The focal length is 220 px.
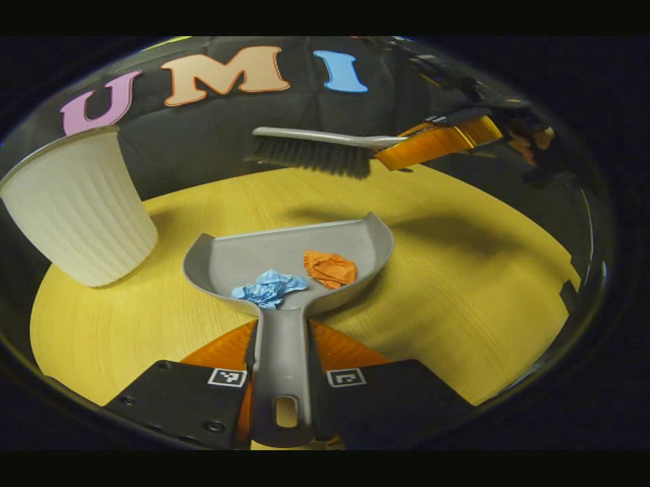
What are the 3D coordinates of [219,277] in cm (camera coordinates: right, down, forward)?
(-11.5, 4.3, 21.4)

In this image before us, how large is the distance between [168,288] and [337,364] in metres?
0.23

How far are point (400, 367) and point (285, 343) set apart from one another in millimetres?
69

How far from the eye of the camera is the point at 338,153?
219 millimetres

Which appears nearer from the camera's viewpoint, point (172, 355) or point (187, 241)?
point (172, 355)

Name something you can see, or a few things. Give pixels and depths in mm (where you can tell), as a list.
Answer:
- white ribbed garbage bin [78,203]
- broom [315,150]: 225 mm
- crumpled orange paper [331,268]
- grey dustpan [288,253]: 247 mm
- crumpled blue paper [269,289]: 190 mm
- yellow desktop [464,291]

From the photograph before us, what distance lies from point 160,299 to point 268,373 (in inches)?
7.56

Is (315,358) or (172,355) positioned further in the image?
(172,355)

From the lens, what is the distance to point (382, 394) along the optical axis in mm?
58

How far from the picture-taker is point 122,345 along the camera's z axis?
12.4 cm

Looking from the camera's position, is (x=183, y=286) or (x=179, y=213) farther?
(x=179, y=213)

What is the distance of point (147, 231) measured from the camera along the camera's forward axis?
0.25m

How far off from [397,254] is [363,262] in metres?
0.06

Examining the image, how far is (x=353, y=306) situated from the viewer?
0.20 metres

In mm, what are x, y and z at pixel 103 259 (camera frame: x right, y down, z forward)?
(-278, 22, 166)

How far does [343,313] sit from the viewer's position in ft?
0.63

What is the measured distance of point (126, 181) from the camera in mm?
188

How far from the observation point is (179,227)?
0.33 metres
